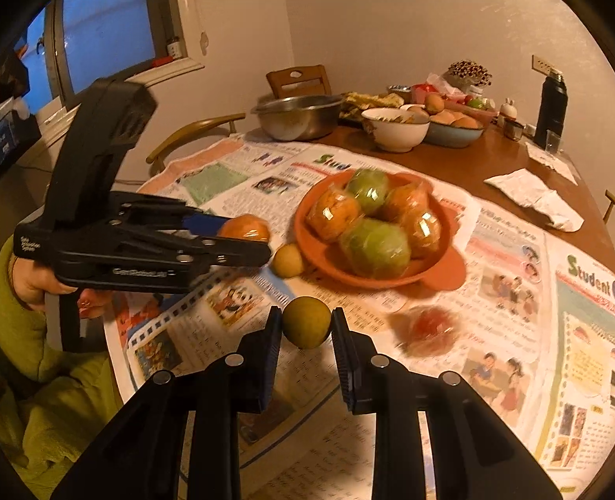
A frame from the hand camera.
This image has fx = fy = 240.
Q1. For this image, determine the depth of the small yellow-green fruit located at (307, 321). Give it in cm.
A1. It's roughly 10.9 cm from the lens.

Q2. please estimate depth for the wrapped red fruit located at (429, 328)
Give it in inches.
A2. 4.7 in from the camera.

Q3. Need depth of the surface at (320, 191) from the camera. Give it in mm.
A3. Looks like 239 mm.

